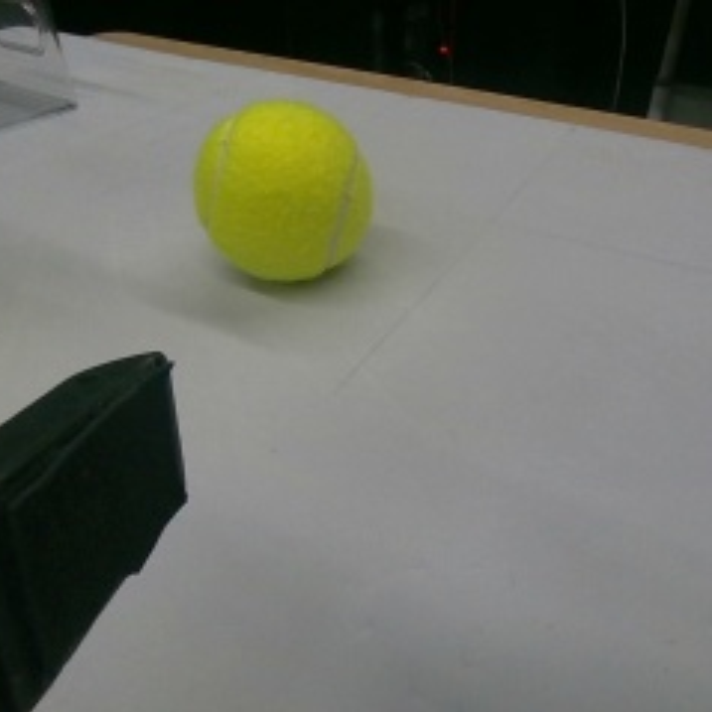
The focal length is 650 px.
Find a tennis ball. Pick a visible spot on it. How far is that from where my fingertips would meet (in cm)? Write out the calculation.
Where the fingertips would meet: at (494, 395), depth ≈ 11.2 cm
Tennis ball: at (284, 186), depth ≈ 21.7 cm
Forward = object depth - fingertip depth = 21.7 - 11.2 = 10.5 cm
Right of the fingertips ≈ -6.2 cm
Down from the fingertips ≈ -6.4 cm
Distance = √(forward² + right² + down²) = √(10.5² + (-6.2)² + (-6.4)²) = 13.8 cm
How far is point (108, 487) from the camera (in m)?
0.071
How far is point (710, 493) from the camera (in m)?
0.182
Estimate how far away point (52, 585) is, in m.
0.062
